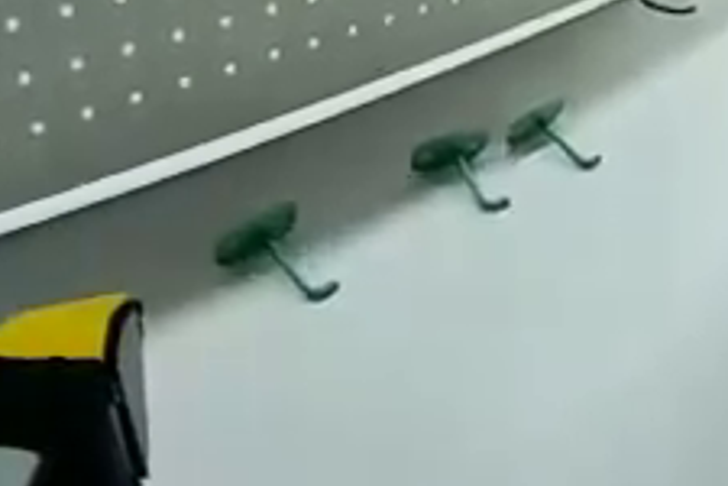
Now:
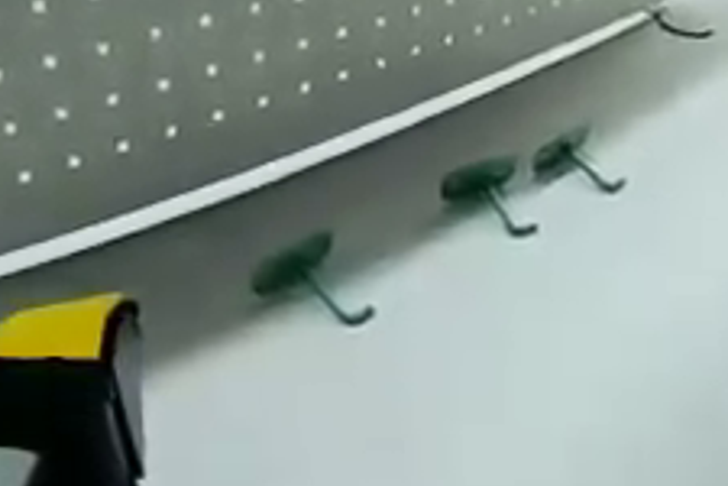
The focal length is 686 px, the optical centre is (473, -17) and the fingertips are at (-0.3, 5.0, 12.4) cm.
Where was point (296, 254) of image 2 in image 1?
[260, 225]
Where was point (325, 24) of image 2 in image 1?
out of view
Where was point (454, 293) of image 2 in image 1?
[424, 267]
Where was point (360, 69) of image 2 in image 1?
[332, 36]
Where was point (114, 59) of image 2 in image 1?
[79, 22]
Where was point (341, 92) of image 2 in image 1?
[312, 59]
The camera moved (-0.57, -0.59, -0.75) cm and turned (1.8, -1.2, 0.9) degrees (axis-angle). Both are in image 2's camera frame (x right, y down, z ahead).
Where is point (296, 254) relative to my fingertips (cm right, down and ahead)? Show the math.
In image 1: (260, 225)
Lens distortion: too large to triangulate
Depth by eye ≈ 28.6 cm
Right of the camera ≈ -8.0 cm
Down from the camera ≈ 12.2 cm
Offset = (right, down, depth) - fingertips = (-8.0, 12.2, 28.6) - (-0.3, 5.0, 12.4) = (-7.7, 7.2, 16.2) cm
Between the fingers? no
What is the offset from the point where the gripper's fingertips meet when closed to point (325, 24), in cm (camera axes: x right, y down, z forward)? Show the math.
In image 1: out of view, so can't triangulate
Depth by eye ≈ 35.4 cm
Right of the camera ≈ -7.8 cm
Down from the camera ≈ 2.2 cm
Offset = (right, down, depth) - fingertips = (-7.8, 2.2, 35.4) - (-0.3, 5.0, 12.4) = (-7.5, -2.8, 23.0) cm
Between the fingers? no
